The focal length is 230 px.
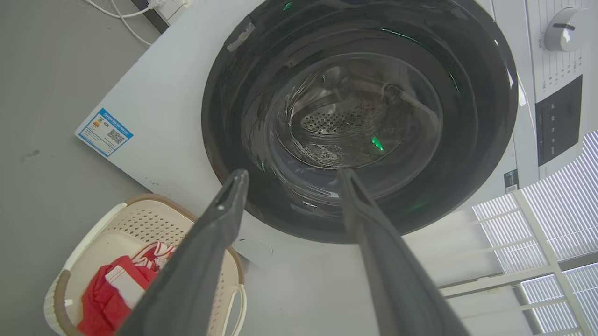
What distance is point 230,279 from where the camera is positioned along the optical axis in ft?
1.705

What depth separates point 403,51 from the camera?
0.317 metres

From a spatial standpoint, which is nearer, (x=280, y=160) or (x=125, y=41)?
(x=280, y=160)

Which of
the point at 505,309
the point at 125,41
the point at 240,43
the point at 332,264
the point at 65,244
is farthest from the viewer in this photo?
the point at 505,309

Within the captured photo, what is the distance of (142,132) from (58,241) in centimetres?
24.7

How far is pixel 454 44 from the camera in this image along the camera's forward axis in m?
0.294

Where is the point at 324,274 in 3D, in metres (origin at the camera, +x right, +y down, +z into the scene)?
(0.125, 0.534, 1.075)

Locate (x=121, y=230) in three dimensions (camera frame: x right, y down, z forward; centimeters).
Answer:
(-37.2, 14.7, 47.1)

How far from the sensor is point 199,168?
0.492 m

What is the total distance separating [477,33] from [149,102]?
51.2 cm

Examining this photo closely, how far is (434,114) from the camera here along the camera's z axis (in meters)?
0.376

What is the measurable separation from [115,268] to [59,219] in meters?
0.147

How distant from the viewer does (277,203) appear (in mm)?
493

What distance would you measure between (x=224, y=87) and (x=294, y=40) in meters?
0.120

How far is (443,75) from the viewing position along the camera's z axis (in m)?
0.327

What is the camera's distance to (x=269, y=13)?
0.281 m

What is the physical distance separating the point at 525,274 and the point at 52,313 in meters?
3.282

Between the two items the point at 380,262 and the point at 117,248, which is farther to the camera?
the point at 117,248

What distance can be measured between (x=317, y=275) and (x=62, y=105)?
1042mm

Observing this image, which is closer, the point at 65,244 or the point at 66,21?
the point at 65,244

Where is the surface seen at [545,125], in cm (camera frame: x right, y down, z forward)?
(46.1, -6.7, 40.3)

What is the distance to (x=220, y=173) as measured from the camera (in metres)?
0.439

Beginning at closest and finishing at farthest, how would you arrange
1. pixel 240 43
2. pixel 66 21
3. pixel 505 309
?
pixel 240 43 < pixel 66 21 < pixel 505 309
